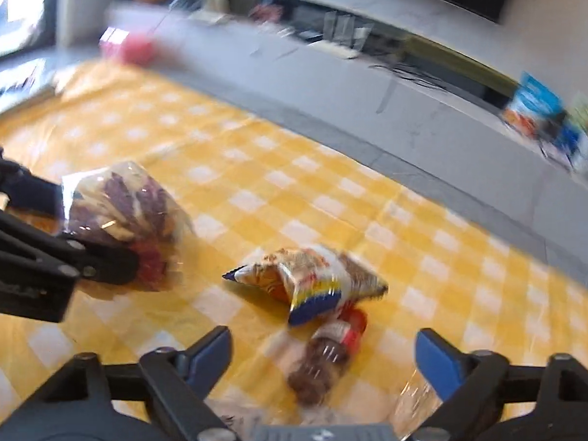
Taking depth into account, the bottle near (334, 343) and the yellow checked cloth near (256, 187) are 0.21 m apart.
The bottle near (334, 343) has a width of 0.03 m.
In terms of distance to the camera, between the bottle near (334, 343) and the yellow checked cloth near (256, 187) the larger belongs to the yellow checked cloth.
